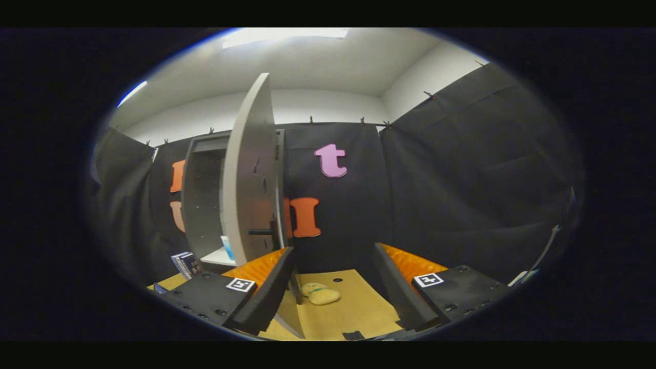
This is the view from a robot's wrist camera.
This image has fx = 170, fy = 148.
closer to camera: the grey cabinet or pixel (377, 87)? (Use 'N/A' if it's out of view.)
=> grey cabinet
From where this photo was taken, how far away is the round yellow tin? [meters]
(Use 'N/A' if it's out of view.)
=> N/A
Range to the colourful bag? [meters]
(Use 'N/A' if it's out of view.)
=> N/A
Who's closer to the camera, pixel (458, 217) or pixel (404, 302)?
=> pixel (404, 302)
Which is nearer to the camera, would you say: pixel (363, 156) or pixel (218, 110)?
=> pixel (363, 156)
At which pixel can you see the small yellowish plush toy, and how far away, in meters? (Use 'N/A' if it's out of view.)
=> (320, 294), 0.60 meters
